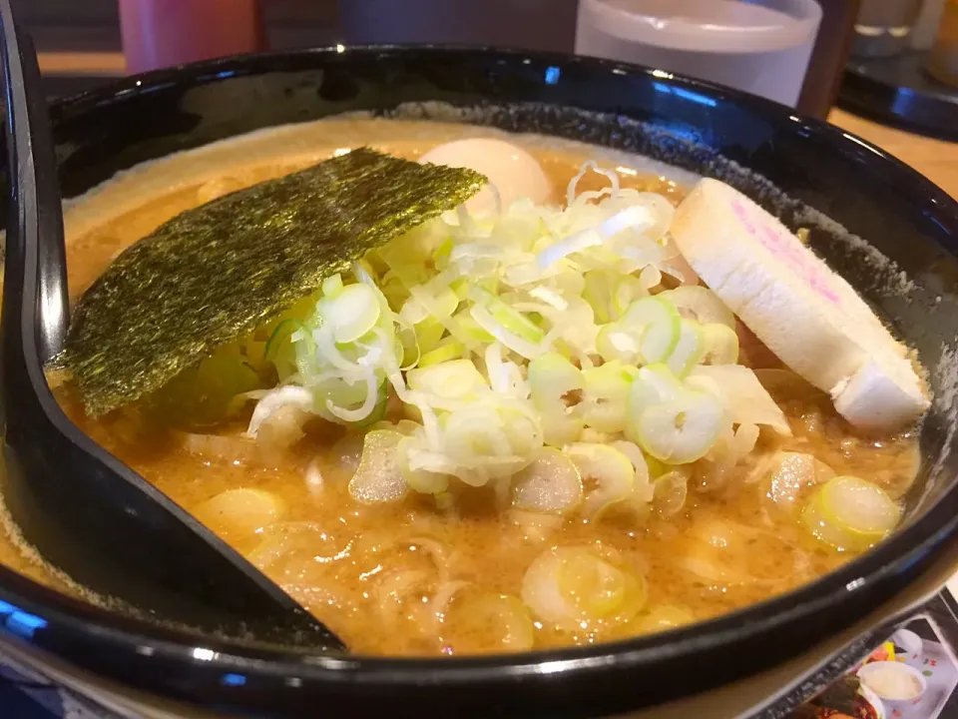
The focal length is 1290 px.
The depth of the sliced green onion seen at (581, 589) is 0.19 m.
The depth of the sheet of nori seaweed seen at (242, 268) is 0.23 m.
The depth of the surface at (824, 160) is 0.27 m.
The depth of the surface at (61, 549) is 0.19 m.
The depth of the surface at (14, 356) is 0.20 m.
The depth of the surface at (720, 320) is 0.23 m.
